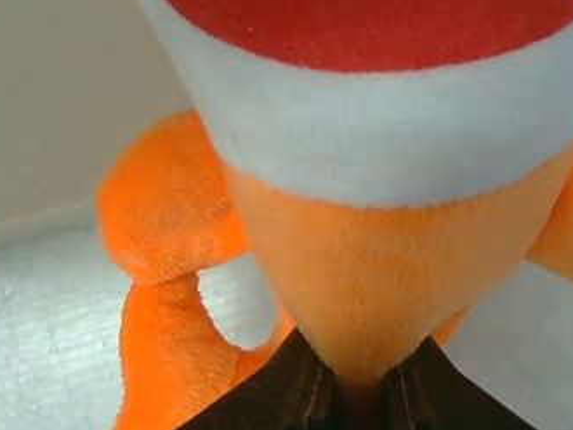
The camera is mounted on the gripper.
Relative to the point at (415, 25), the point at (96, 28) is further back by 143 mm.
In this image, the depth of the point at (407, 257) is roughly 98 mm.
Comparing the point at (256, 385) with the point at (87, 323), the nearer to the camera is the point at (256, 385).
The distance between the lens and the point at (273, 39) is 83 mm.
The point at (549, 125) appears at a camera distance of 91 mm.
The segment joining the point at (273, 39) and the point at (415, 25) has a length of 17 mm.
